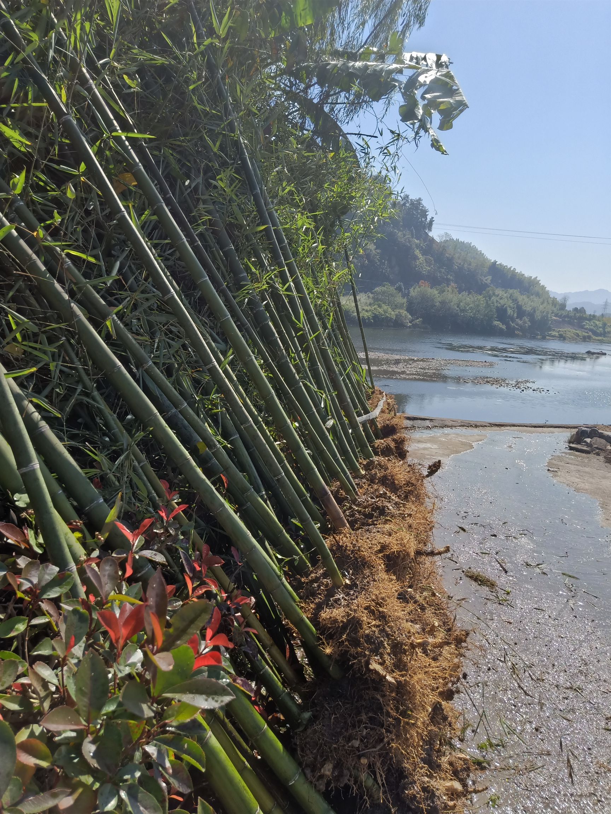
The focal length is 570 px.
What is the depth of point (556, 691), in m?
4.786
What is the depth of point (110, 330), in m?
2.866
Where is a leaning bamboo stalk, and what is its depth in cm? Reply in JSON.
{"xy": [191, 269], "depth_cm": 327.2}
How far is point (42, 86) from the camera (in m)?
2.644
